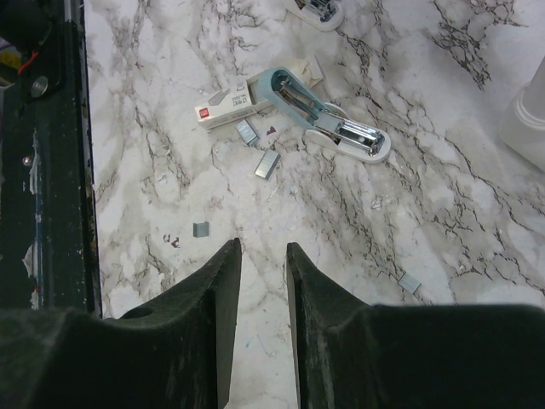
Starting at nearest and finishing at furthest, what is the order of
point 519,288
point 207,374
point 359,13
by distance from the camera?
point 207,374 → point 519,288 → point 359,13

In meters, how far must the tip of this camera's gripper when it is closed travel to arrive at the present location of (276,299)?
0.13

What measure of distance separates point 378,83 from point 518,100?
0.360ft

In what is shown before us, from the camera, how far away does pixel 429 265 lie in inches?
9.26

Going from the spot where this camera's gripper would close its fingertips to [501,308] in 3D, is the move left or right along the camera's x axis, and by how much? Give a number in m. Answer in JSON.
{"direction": "right", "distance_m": 0.029}

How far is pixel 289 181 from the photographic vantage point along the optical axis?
28.7 centimetres

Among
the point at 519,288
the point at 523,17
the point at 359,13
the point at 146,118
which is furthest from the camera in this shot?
the point at 146,118

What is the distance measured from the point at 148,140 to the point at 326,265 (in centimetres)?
23.0

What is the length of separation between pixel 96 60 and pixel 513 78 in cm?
44.5

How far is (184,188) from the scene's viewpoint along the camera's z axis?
323 millimetres

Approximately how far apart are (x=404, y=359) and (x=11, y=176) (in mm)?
517

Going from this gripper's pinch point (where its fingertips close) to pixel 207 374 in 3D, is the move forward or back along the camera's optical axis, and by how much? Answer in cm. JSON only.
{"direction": "back", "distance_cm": 6.7}

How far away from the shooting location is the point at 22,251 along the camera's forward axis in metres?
0.38

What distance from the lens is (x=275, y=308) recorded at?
0.27 m

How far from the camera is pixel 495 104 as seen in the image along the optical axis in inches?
9.63

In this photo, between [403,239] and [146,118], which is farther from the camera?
[146,118]

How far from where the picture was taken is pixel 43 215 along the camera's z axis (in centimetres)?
38.0

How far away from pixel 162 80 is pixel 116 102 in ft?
0.21

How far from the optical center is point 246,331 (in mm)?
269

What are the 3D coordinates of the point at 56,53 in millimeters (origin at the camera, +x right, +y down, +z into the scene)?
(-287, -202, 433)

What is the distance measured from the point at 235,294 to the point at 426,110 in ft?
0.70

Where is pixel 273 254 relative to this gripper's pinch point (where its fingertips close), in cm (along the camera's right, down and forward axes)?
(0.5, 2.0, 12.8)

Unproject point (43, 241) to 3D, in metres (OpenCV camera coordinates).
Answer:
(-0.259, 0.039, 0.370)

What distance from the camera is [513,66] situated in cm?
24.6

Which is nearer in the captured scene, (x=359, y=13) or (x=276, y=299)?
(x=276, y=299)

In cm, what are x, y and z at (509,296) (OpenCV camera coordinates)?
(15.3, 5.9, 21.5)

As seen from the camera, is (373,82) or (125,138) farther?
(125,138)
